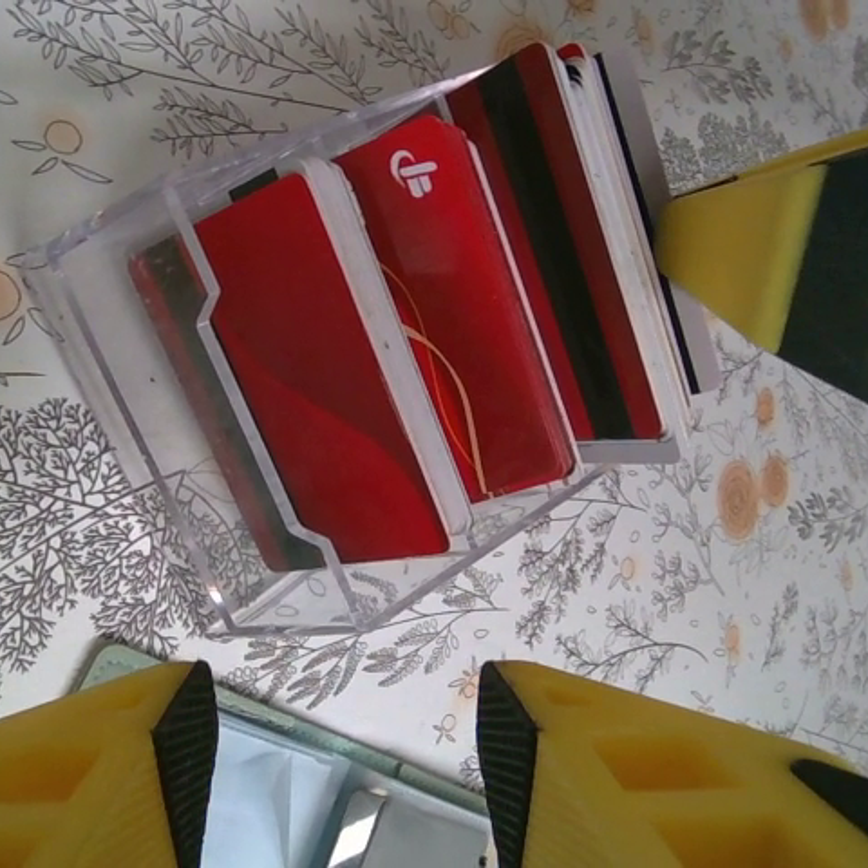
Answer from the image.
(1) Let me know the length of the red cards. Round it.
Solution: I make the red cards about 8 cm.
